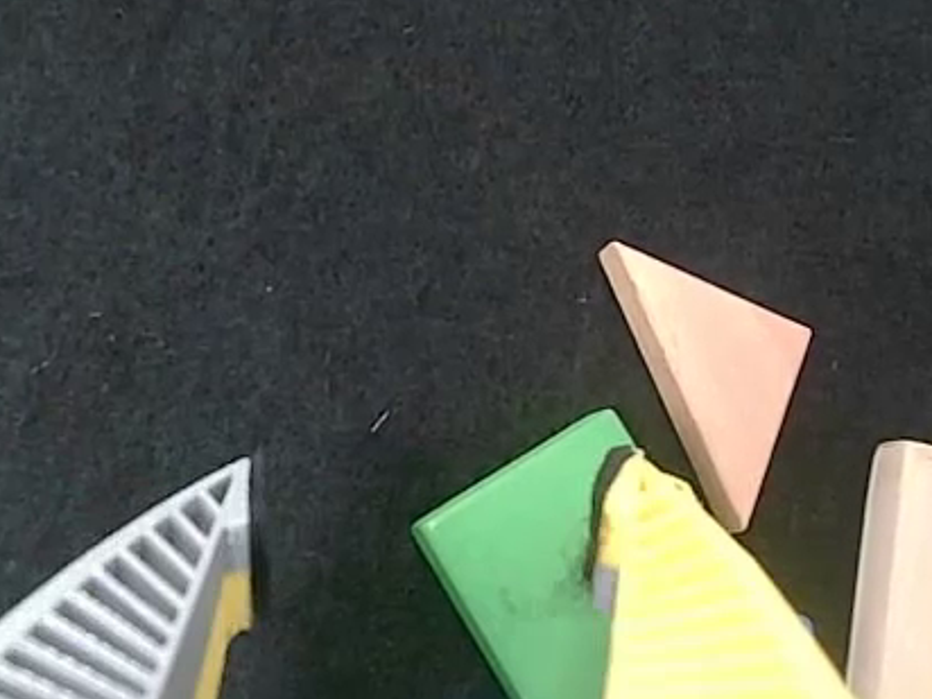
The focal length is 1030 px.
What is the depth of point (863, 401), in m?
0.167
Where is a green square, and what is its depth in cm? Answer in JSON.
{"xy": [507, 562], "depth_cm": 15.1}
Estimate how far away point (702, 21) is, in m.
0.179
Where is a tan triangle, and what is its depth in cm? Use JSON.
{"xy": [713, 372], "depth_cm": 16.4}
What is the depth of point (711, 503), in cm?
16.3
